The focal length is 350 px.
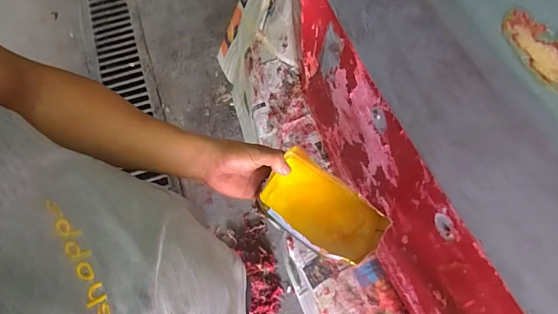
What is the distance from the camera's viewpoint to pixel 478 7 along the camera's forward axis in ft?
1.089

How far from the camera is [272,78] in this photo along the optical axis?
2.790ft

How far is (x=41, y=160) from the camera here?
0.259m

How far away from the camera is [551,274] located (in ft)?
1.015

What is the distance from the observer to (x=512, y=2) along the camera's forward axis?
1.098 ft

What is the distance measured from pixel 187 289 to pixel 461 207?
301 mm

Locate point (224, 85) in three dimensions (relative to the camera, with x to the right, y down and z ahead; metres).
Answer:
(-0.257, -0.335, 1.658)

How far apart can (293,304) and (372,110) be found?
901 millimetres

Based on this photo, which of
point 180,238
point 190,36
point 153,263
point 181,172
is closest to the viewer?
point 153,263

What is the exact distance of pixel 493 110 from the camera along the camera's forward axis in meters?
0.322

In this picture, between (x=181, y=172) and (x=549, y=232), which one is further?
(x=181, y=172)

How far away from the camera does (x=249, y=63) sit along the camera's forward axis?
0.872 metres

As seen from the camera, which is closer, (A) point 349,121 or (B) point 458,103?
(B) point 458,103

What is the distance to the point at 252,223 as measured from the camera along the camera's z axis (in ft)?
4.509

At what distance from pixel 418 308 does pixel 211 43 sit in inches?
60.69

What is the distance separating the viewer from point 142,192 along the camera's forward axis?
14.41 inches

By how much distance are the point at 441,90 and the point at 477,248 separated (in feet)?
0.715

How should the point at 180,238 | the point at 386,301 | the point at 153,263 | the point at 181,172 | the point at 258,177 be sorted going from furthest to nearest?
the point at 386,301, the point at 258,177, the point at 181,172, the point at 180,238, the point at 153,263

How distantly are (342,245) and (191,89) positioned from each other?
1312mm

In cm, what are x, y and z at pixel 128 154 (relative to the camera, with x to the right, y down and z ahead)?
(-19.2, -0.3, 45.1)

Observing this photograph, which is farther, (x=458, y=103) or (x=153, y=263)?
(x=458, y=103)

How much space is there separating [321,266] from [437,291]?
0.685ft

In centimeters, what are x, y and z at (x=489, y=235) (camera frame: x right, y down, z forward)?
(21.4, 8.0, 36.2)
